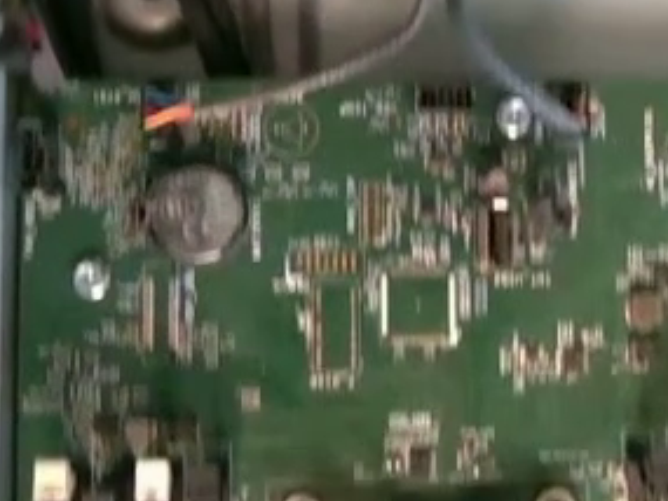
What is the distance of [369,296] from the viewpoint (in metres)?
0.21

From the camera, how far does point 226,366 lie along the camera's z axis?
210 mm

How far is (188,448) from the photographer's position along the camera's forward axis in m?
0.20

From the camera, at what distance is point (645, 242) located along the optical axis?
0.677ft

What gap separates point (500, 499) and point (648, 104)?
0.10 m

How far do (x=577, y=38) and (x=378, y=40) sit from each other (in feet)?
0.16

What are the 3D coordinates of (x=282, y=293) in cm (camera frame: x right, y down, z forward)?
(-1.1, 0.9, 20.9)

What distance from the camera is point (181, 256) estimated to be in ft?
0.67

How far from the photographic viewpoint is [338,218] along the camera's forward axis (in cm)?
20.8

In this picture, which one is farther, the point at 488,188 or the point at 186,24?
the point at 186,24

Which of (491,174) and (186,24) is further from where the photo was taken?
(186,24)

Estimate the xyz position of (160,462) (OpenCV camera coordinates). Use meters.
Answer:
(-0.035, 0.042, 0.193)

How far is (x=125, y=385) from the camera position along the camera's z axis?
0.21 metres

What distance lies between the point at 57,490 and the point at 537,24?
14.9cm

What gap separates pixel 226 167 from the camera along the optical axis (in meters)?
0.21

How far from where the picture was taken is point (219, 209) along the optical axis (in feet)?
0.66

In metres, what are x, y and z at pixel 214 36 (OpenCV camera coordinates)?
(-0.028, -0.051, 0.217)

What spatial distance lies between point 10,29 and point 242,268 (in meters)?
0.07

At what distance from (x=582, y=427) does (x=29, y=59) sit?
0.14m

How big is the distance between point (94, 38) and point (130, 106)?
28 mm
